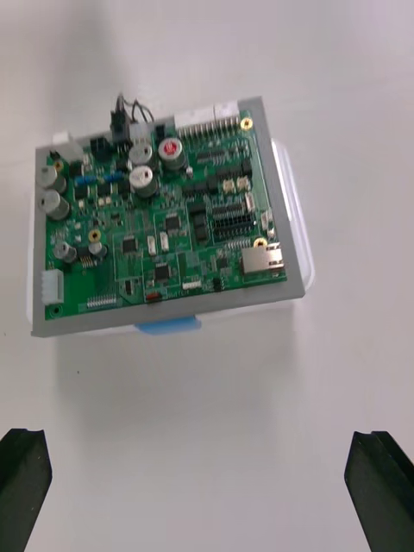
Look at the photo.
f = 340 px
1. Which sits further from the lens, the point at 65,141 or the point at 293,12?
the point at 293,12
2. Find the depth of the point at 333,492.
around 30.8 cm
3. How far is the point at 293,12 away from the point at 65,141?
around 42.3 cm
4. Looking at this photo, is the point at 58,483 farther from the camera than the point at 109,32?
no
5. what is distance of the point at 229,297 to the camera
around 22.5 cm
